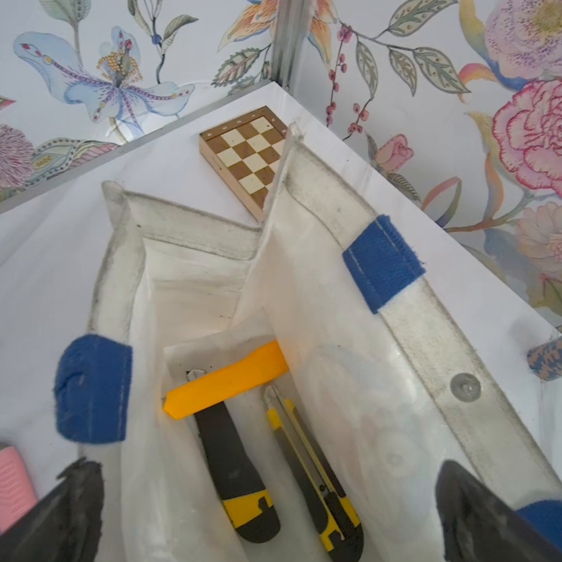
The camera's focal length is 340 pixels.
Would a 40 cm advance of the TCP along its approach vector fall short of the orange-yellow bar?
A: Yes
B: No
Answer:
B
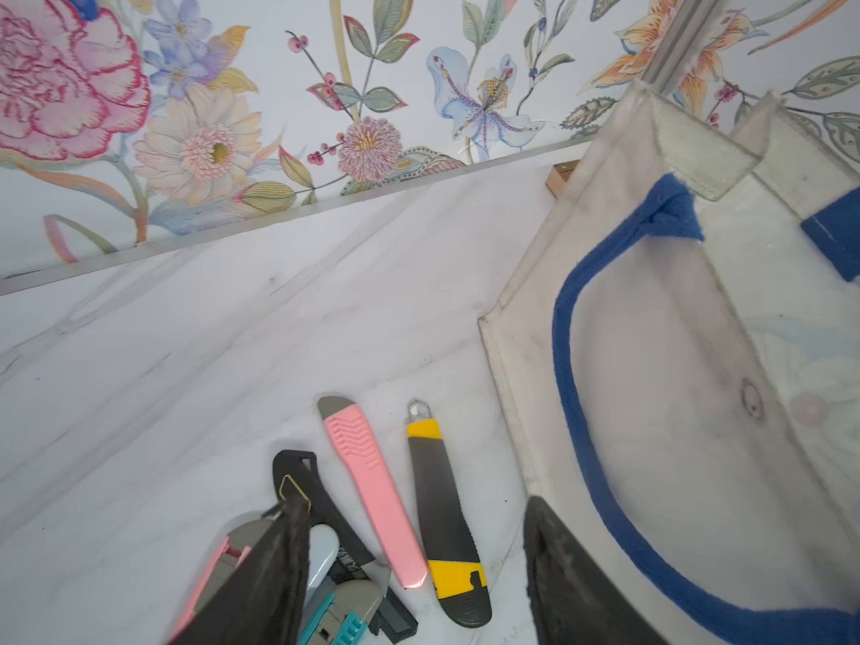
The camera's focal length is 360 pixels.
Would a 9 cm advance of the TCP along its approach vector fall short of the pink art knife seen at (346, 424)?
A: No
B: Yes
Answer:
B
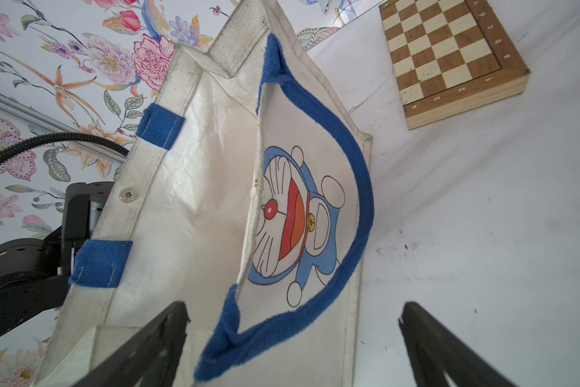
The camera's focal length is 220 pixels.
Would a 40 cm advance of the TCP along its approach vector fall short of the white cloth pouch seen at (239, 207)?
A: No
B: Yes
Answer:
A
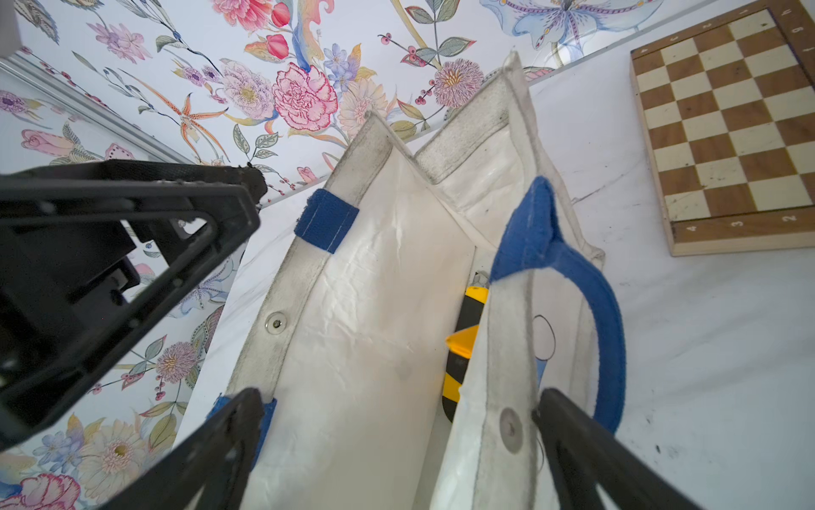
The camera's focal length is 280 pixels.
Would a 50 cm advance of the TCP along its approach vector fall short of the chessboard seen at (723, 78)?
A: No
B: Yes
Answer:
A
